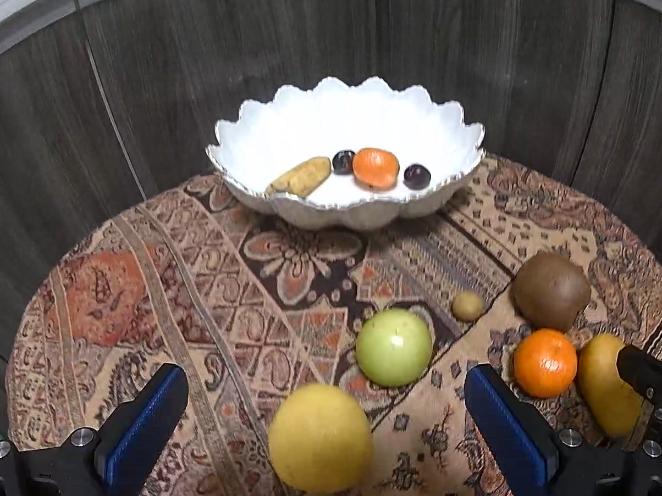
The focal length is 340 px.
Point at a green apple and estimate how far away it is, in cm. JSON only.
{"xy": [393, 347], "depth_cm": 18.9}
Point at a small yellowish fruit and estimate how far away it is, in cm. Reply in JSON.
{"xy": [468, 305], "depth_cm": 22.7}
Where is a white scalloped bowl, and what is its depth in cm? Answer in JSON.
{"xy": [417, 128], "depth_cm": 37.9}
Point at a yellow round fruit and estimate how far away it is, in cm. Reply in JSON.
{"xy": [320, 438], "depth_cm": 14.7}
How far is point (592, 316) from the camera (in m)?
0.217
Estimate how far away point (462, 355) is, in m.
0.219
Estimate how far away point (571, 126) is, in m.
0.308
